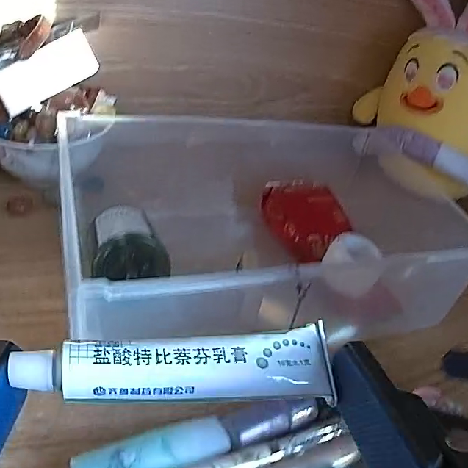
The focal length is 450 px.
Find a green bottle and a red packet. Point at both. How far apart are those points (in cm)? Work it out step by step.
Green bottle: pixel (129, 252), depth ≈ 22.5 cm
Red packet: pixel (305, 215), depth ≈ 32.4 cm
Difference in the image plane ≈ 11.9 cm
Depth difference = 32.4 − 22.5 = 9.9 cm
Total distance = √(difference in the image plane² + depth difference²) = √(11.9² + 9.9²) = 15.5 cm
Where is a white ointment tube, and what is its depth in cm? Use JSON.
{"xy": [252, 364], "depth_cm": 10.4}
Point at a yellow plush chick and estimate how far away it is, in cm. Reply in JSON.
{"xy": [447, 86], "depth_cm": 35.2}
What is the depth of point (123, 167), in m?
0.318
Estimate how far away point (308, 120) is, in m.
0.481
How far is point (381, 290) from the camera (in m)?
0.225
